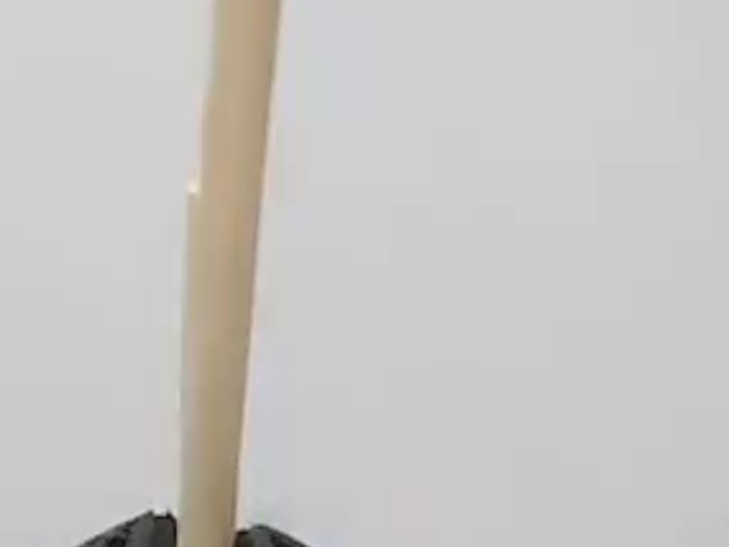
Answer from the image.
Question: Quick sanity check: the bright white wall at pixel <681, 21> more than 200 mm out from the camera?
Answer: yes

Question: How far does the camera sit from the spot at <650, 60>? [mm] Roughly is fine. Use a full sentence.
Answer: The camera is separated from the spot at <650, 60> by 349 mm.

Question: Where along the depth axis is the spot at <93, 139>, counting from the camera? [mm] Roughly is fine. Tell me briefly.
Answer: The scene depth at the spot at <93, 139> is 395 mm.

Question: Distance of the spot at <154, 65> from camera < 200 mm?
Answer: no

Question: Out of the spot at <638, 215> and the spot at <11, 354>, which is closer in? Use a full sentence.
Answer: Measured from the camera, the closer of the spot at <638, 215> and the spot at <11, 354> is the spot at <638, 215>.

